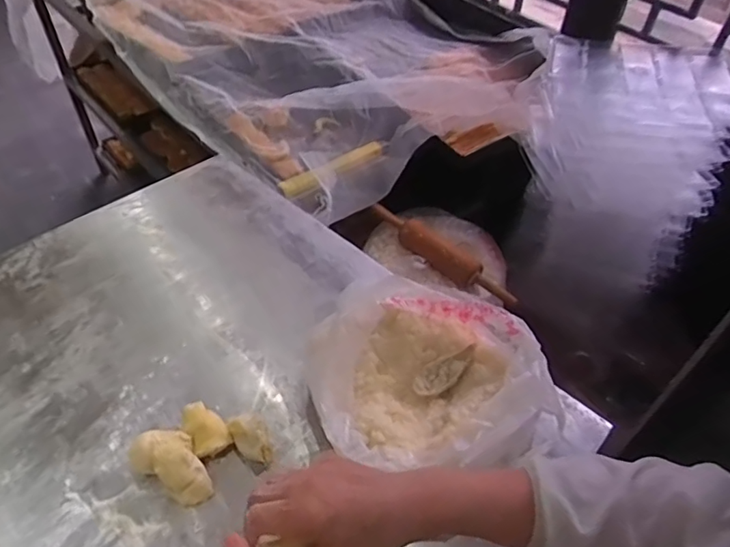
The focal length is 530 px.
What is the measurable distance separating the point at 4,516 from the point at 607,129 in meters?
0.936

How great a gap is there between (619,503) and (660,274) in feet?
2.360

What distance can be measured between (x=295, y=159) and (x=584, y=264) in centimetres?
58.5

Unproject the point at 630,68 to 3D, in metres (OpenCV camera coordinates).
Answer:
(0.462, -0.357, 0.902)

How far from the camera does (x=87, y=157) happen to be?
228.1 centimetres

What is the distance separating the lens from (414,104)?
115.3cm

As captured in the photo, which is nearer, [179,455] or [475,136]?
[179,455]

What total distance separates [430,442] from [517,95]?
2.663 ft

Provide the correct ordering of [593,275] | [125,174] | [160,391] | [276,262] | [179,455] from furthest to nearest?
[125,174] > [593,275] > [276,262] > [160,391] > [179,455]

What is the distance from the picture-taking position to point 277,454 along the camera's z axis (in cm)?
62.1

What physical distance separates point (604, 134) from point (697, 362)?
38.3cm

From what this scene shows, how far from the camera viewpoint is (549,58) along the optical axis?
967 millimetres

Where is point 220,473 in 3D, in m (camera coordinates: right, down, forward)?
(-0.159, 0.221, 0.594)

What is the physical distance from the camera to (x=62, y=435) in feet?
2.025

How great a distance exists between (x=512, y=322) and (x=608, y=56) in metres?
0.640

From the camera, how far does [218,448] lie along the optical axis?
1.941ft

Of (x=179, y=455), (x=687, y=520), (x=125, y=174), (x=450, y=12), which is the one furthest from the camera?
(x=125, y=174)

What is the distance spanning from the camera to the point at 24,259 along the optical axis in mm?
798

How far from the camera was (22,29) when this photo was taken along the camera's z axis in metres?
1.795

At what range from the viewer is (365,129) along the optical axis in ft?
3.389

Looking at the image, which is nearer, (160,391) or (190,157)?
(160,391)

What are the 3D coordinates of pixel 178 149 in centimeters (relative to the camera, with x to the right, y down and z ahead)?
(-55.1, -36.8, 160.4)

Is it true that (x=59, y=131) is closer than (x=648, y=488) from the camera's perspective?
No
